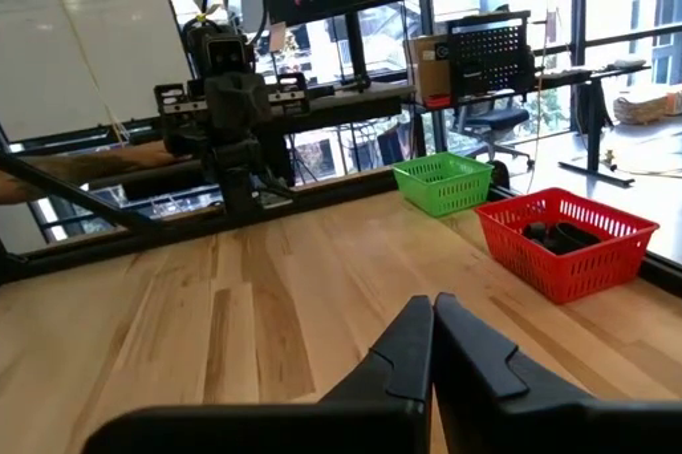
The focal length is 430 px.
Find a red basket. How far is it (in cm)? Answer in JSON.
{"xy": [569, 276], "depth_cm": 37.5}
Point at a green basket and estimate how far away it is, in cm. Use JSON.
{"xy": [437, 190], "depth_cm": 60.7}
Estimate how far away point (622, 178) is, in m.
2.990
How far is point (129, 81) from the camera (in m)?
2.677
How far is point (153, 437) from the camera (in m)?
0.034
